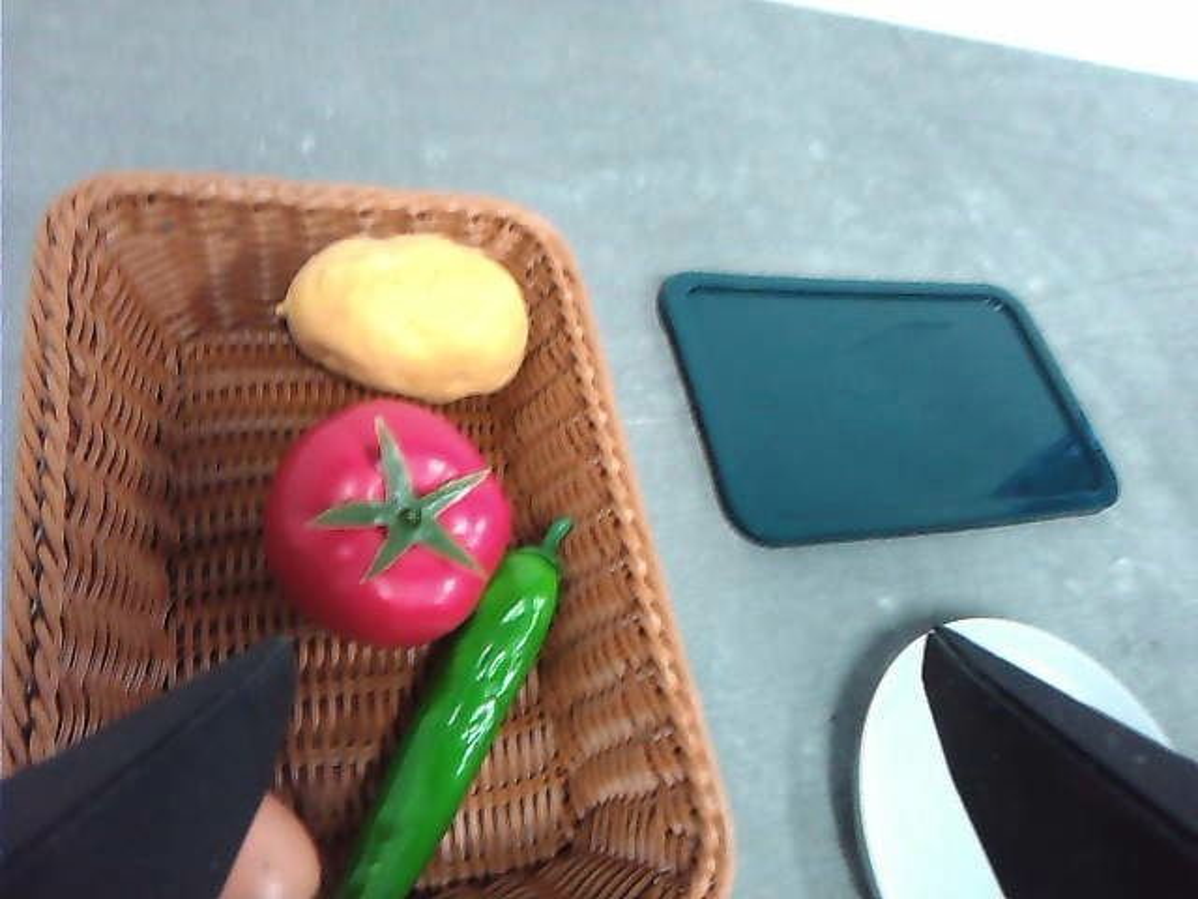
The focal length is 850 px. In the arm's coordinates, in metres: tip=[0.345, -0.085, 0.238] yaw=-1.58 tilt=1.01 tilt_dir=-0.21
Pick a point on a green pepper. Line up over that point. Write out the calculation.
Green pepper: at (459, 720)
Spot straight below the gripper: (430, 887)
Offset right in the image ≈ 0.000 m
Offset up in the image ≈ 0.045 m
Image right, in the arm's axes = (cos(yaw), sin(yaw)) = (cos(-1.58), sin(-1.58)) = (-0.009, -1.000)
Image up, in the arm's axes = (-sin(yaw), cos(yaw)) = (1.000, -0.009)
Move = offset right * image right + offset up * image up = 0.000 * (-0.009, -1.000) + 0.045 * (1.000, -0.009) = (0.045, 0.000) m
New position = tip + move = (0.345, -0.085) + (0.045, 0.000) = (0.390, -0.085) m
Distance to move = sqrt(0.045^2 + 0.000^2) = 0.045 m
Lined up before the move (within 0.02 m)? 0.045 >= 0.02, so no
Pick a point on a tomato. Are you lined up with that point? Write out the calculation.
Tomato: at (388, 523)
Spot straight below the gripper: (430, 887)
Offset right in the image ≈ -0.035 m
Offset up in the image ≈ 0.089 m
Image right, in the arm's axes = (cos(yaw), sin(yaw)) = (cos(-1.58), sin(-1.58)) = (-0.009, -1.000)
Image up, in the arm's axes = (-sin(yaw), cos(yaw)) = (1.000, -0.009)
Move = offset right * image right + offset up * image up = -0.035 * (-0.009, -1.000) + 0.089 * (1.000, -0.009) = (0.089, 0.034) m
New position = tip + move = (0.345, -0.085) + (0.089, 0.034) = (0.434, -0.051) m
Distance to move = sqrt(0.089^2 + 0.034^2) = 0.095 m
Lined up (within 0.02 m)? 0.095 >= 0.02, so no
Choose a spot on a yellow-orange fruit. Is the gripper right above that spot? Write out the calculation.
Yellow-orange fruit: at (407, 315)
Spot straight below the gripper: (430, 887)
Offset right in the image ≈ -0.041 m
Offset up in the image ≈ 0.180 m
Image right, in the arm's axes = (cos(yaw), sin(yaw)) = (cos(-1.58), sin(-1.58)) = (-0.009, -1.000)
Image up, in the arm's axes = (-sin(yaw), cos(yaw)) = (1.000, -0.009)
Move = offset right * image right + offset up * image up = -0.041 * (-0.009, -1.000) + 0.180 * (1.000, -0.009) = (0.180, 0.039) m
New position = tip + move = (0.345, -0.085) + (0.180, 0.039) = (0.525, -0.046) m
Distance to move = sqrt(0.180^2 + 0.039^2) = 0.184 m
Lined up (within 0.02 m)? 0.184 >= 0.02, so no
